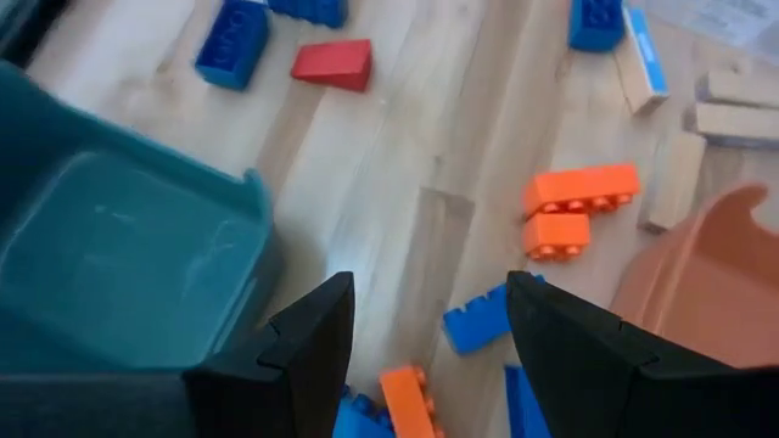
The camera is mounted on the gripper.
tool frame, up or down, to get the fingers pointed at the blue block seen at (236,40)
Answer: up
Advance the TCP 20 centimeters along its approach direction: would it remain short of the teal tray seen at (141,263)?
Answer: no
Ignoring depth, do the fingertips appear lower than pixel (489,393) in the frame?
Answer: no
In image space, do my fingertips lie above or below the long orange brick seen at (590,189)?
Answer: below
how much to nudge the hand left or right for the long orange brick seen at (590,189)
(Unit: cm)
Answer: 11.3 right
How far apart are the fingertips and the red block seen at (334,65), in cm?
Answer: 22.6
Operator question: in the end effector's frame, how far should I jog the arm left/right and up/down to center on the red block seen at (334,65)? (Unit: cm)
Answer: 5.4 left, then 6.6 up
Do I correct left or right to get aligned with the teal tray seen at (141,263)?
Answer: left
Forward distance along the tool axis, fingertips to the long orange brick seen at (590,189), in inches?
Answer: 5.6
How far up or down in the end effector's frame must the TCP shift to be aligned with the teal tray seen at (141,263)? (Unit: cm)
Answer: 5.9 down
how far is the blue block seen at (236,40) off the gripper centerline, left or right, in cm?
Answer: 12.5 left
